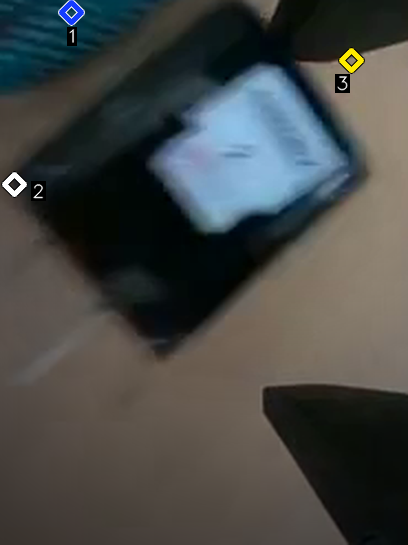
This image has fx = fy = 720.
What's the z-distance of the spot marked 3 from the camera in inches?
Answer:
4.8
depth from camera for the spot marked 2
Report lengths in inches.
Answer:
4.2
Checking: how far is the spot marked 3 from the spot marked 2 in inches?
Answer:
2.4
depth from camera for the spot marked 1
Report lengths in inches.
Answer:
3.9
